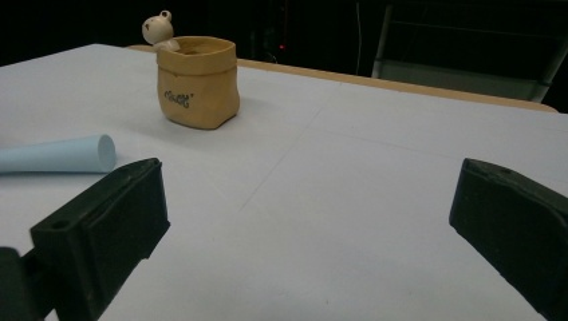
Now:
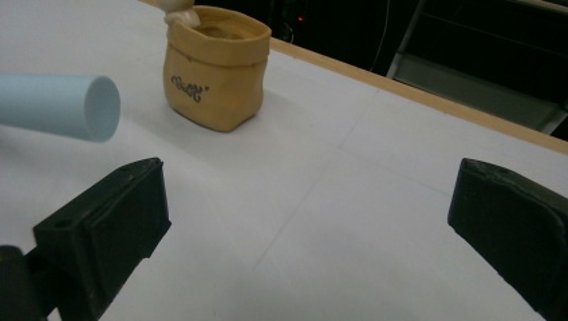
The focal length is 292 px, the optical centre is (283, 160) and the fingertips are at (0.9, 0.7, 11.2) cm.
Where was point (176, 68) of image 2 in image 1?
[166, 85]
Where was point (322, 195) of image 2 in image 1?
[292, 160]
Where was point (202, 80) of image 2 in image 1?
[188, 89]
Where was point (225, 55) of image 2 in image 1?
[201, 66]
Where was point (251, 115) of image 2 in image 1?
[232, 115]
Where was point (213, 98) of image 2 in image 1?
[198, 101]
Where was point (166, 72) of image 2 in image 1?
[160, 91]
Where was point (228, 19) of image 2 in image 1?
[202, 43]
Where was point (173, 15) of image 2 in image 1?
[159, 44]
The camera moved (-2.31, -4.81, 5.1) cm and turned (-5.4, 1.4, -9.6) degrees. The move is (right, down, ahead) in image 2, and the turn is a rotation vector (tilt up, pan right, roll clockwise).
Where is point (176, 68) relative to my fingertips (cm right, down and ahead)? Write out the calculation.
Same point in image 1: (166, 85)
Lens distortion: small
Without the rotation = (166, 85) rotated by (5.4, -1.4, 9.6) degrees = (171, 34)
Disparity in y = 34 - 68 = -34 px
Pixels from centre = 34 - 160 = -126 px
Depth = (focal length · move down - pixels from centre · move ahead) / disparity = (292 · (-4.81) - (-126) · 5.1) / (-34) = (-1404.52 - (-642.6)) / (-34) = -761.92 / (-34) = 22.4 cm
Right of the camera = (x - centre x) · depth / focal length = (176 - 283) · 22.4 / 292 = -8.2 cm
Down from the camera = (y - centre y) · depth / focal length = (68 - 160) · 22.4 / 292 = -7.1 cm
Offset = (right, down, depth) - fingertips = (-8.2, -7.1, 22.4) - (0.9, 0.7, 11.2) = (-9.1, -7.8, 11.2) cm
Between the fingers? no
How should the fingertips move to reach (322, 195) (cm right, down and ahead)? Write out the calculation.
Same point in image 1: (292, 160)
Lens distortion: small
Without the rotation = (292, 160) rotated by (5.4, -1.4, 9.6) degrees = (287, 133)
Disparity in y = 133 - 195 = -62 px
Pixels from centre = 133 - 160 = -27 px
Depth = (focal length · move down - pixels from centre · move ahead) / disparity = (292 · (-4.81) - (-27) · 5.1) / (-62) = (-1404.52 - (-137.7)) / (-62) = -1266.82 / (-62) = 20.4 cm
Right of the camera = (x - centre x) · depth / focal length = (322 - 283) · 20.4 / 292 = 2.7 cm
Down from the camera = (y - centre y) · depth / focal length = (195 - 160) · 20.4 / 292 = 2.4 cm
Offset = (right, down, depth) - fingertips = (2.7, 2.4, 20.4) - (0.9, 0.7, 11.2) = (1.8, 1.7, 9.2) cm
Between the fingers? no
